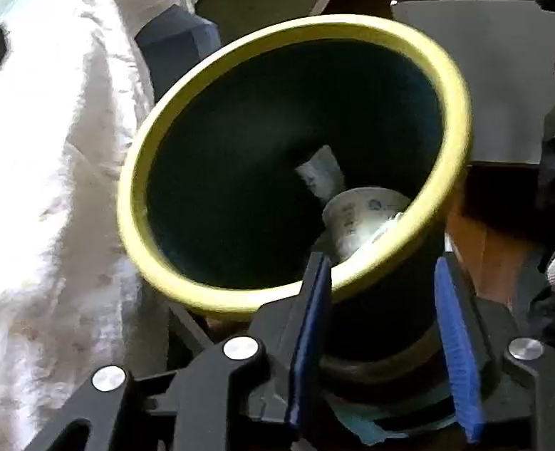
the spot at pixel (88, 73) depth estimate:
0.345 metres
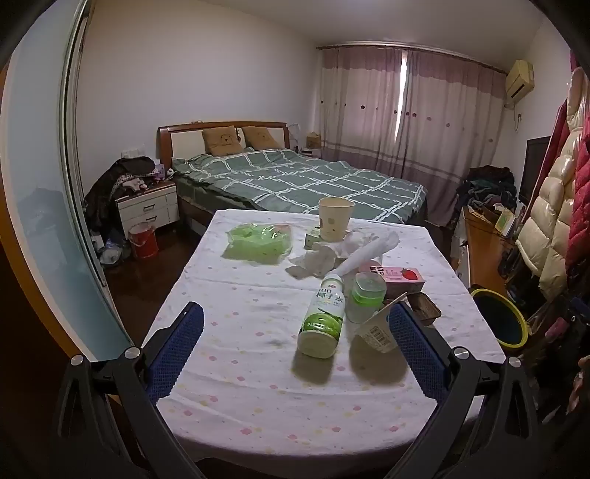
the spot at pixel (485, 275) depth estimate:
0.771 metres
